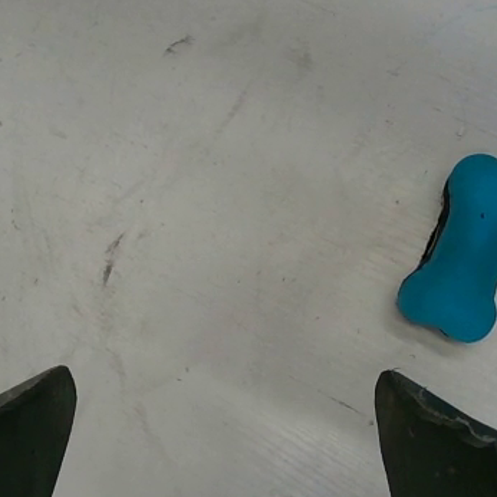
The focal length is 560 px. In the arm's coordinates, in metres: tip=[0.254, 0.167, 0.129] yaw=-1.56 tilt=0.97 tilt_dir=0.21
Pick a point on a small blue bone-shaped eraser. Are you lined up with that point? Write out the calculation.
Small blue bone-shaped eraser: at (494, 201)
Where the gripper would land, going straight down: (300, 367)
Error right in the picture ≈ 0.082 m
Error up in the picture ≈ 0.067 m
Picture right, in the arm's axes = (cos(yaw), sin(yaw)) = (cos(-1.56), sin(-1.56)) = (0.011, -1.000)
Picture up, in the arm's axes = (-sin(yaw), cos(yaw)) = (1.000, 0.011)
Move = error right * picture right + error up * picture up = 0.082 * (0.011, -1.000) + 0.067 * (1.000, 0.011) = (0.068, -0.081) m
Goal = tip + move = (0.254, 0.167) + (0.068, -0.081) = (0.322, 0.086) m
Length of the move = sqrt(0.068^2 + (-0.081)^2) = 0.106 m
Lined up (within 0.02 m)? 0.106 >= 0.02, so no
